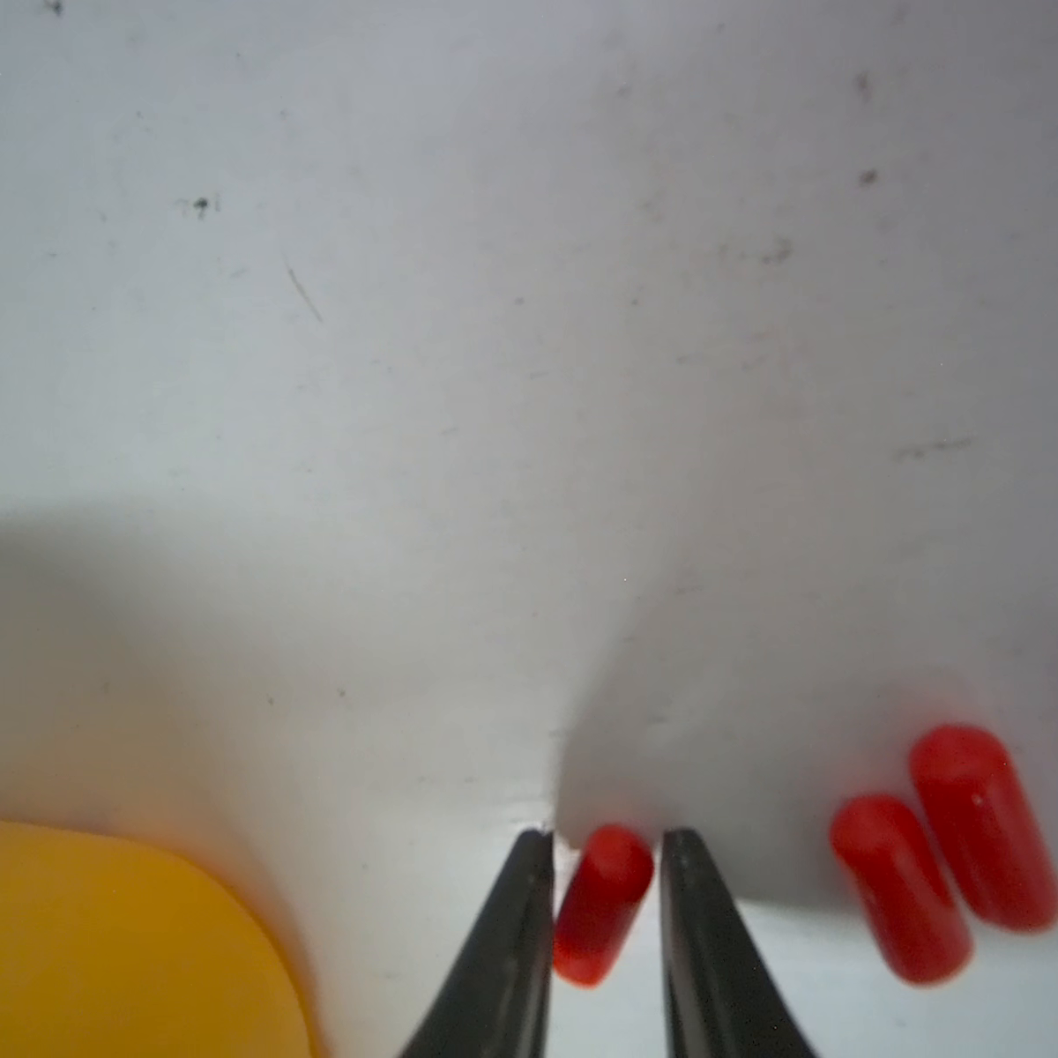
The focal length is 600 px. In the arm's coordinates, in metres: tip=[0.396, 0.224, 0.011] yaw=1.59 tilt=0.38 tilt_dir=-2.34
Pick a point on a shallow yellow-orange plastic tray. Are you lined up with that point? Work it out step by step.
Shallow yellow-orange plastic tray: at (19, 936)
Going straight down, the gripper lands at: (595, 865)
Offset right in the image ~ -0.083 m
Offset up in the image ~ -0.008 m
Image right, in the arm's axes = (cos(yaw), sin(yaw)) = (cos(1.59), sin(1.59)) = (-0.019, 1.000)
Image up, in the arm's axes = (-sin(yaw), cos(yaw)) = (-1.000, -0.019)
Move = offset right * image right + offset up * image up = -0.083 * (-0.019, 1.000) + (-0.008) * (-1.000, -0.019) = (0.010, -0.083) m
Goal = tip + move = (0.396, 0.224) + (0.010, -0.083) = (0.406, 0.141) m
Distance to move = sqrt(0.010**2 + (-0.083)**2) = 0.084 m
Lined up (within 0.02 m)? 0.084 >= 0.02, so no
